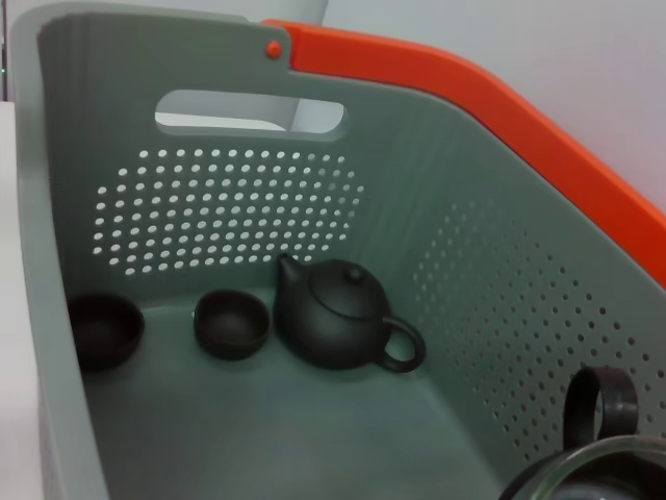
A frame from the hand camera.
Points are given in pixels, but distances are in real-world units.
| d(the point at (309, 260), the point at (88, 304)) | 0.145 meters |
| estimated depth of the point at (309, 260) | 0.438 meters |
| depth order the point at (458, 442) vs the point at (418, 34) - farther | the point at (418, 34) |
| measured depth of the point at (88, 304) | 0.367 meters |
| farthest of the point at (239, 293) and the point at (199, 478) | the point at (239, 293) |
